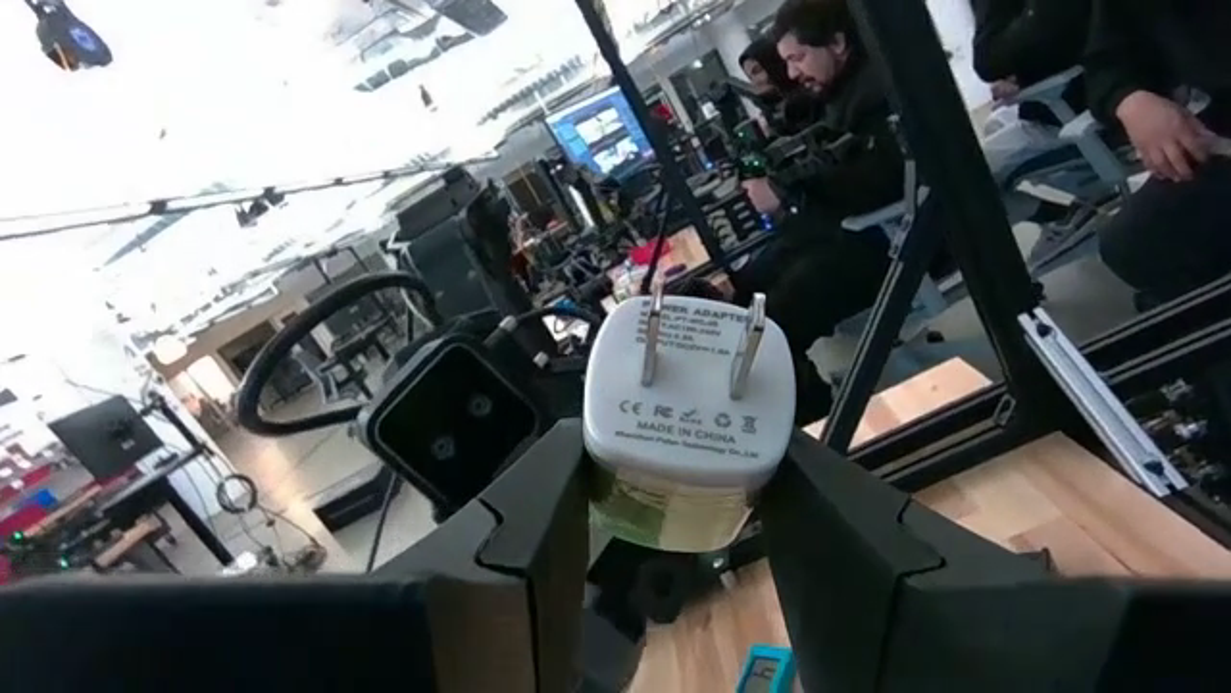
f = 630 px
What's the end-to-end length of the charger plug? Use centimetres. Answer: 4.3 centimetres.
In the real world, how wide is the charger plug? Use centimetres. Answer: 3.0 centimetres.
From this vantage point, how far off is the charger plug? Use centimetres. Answer: 8.9 centimetres.
